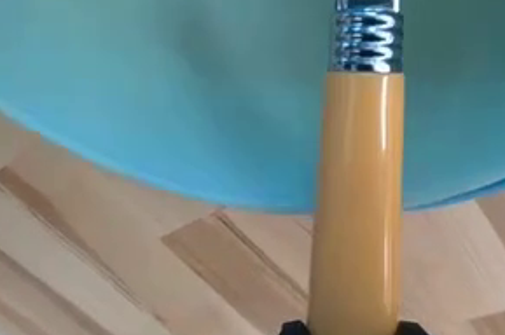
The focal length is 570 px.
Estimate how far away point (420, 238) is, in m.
0.22
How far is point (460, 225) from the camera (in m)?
0.21
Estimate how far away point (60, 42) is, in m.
0.10
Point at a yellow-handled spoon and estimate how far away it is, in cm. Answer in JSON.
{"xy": [355, 245], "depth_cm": 9.6}
